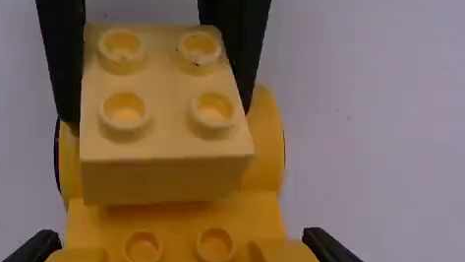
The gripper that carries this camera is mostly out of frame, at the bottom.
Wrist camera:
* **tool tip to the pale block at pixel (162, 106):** 4.0 cm
